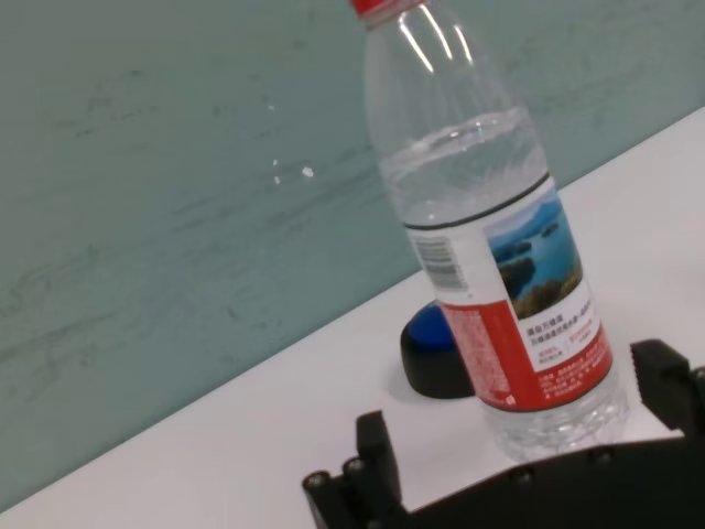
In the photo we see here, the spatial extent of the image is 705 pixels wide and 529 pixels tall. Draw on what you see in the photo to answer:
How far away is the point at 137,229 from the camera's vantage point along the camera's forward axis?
49.3cm

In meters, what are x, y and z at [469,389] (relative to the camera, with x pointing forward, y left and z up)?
(0.371, -0.061, -0.063)

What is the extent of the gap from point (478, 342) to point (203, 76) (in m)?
0.33

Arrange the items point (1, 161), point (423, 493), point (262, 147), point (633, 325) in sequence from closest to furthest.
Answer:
point (423, 493) → point (633, 325) → point (1, 161) → point (262, 147)

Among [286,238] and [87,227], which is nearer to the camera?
[87,227]

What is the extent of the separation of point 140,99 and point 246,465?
0.27 metres

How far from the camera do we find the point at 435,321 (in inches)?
15.60

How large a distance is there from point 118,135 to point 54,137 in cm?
4.2

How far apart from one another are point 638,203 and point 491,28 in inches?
7.84

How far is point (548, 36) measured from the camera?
0.61 m

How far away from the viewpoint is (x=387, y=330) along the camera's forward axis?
0.51 meters

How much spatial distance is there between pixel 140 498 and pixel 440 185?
0.30 metres

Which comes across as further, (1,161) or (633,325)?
(1,161)

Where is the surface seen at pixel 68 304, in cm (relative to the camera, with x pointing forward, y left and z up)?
(48.2, 21.1, -2.0)

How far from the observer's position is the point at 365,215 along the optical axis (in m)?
0.57

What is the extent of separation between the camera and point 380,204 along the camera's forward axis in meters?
0.57

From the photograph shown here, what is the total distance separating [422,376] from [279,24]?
29.8cm

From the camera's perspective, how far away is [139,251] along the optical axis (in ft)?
1.63

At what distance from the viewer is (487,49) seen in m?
0.59

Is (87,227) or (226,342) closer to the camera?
(87,227)

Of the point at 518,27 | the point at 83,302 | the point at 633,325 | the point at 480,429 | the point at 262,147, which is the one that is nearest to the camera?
the point at 480,429

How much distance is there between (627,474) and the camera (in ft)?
0.43

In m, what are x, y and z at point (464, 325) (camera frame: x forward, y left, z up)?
(0.276, -0.043, -0.020)
